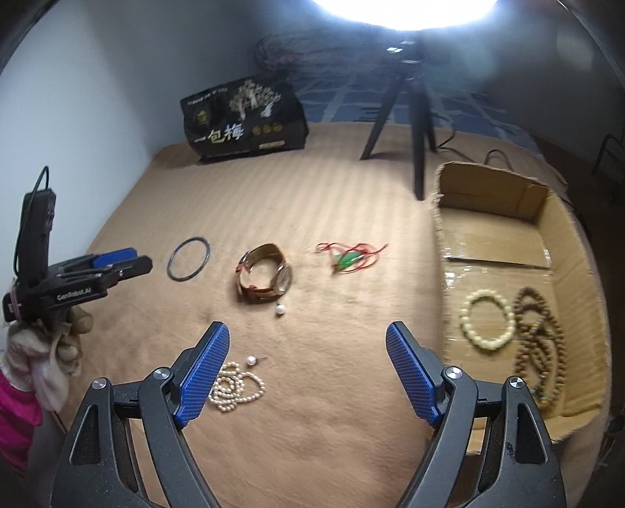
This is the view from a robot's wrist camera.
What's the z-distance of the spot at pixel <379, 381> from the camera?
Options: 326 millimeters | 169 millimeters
169 millimeters
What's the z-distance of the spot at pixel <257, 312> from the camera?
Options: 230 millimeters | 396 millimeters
230 millimeters
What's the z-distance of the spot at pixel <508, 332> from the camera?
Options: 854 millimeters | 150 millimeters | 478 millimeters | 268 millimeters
150 millimeters
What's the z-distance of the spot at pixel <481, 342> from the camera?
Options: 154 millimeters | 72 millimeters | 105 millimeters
154 millimeters
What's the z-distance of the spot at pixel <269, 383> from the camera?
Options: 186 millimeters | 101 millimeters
186 millimeters
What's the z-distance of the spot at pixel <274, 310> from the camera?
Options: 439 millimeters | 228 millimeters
228 millimeters
